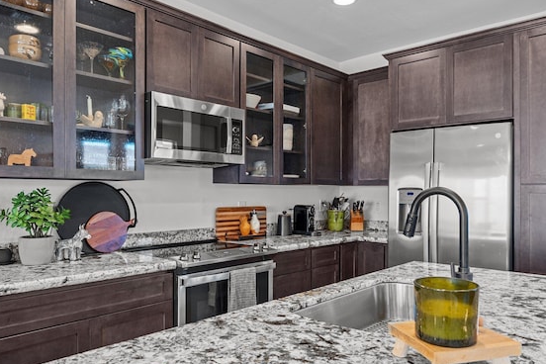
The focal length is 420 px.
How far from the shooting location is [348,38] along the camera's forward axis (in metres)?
3.90

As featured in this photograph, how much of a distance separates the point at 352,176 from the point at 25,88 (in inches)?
118

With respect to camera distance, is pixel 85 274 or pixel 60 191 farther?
pixel 60 191

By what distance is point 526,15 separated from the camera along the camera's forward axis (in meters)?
3.35

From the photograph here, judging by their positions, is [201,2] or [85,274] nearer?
[85,274]

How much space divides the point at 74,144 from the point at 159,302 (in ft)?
3.31

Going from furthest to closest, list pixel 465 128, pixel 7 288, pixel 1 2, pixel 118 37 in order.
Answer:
pixel 465 128 > pixel 118 37 > pixel 1 2 > pixel 7 288

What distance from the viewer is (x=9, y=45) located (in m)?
2.26

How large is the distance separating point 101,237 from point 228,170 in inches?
43.2

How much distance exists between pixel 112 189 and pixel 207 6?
1.58 meters

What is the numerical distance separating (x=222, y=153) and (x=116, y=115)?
0.77 meters

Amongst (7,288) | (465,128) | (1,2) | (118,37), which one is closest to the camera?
(7,288)

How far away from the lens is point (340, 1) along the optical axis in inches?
122

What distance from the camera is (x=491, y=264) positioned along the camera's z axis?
9.95 feet

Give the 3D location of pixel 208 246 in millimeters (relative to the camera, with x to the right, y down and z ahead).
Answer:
(-484, 486, 3170)

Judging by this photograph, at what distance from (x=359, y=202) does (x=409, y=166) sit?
1.06 m

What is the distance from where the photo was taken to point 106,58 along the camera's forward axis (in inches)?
103

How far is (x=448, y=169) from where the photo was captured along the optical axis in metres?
3.27

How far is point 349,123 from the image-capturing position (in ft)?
14.4

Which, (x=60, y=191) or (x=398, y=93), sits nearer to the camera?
(x=60, y=191)

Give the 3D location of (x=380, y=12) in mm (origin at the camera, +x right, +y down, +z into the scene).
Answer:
(839, -1322, 3295)

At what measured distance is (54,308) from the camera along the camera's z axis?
1.96 metres

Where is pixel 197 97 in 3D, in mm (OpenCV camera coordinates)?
(-535, -599, 3030)
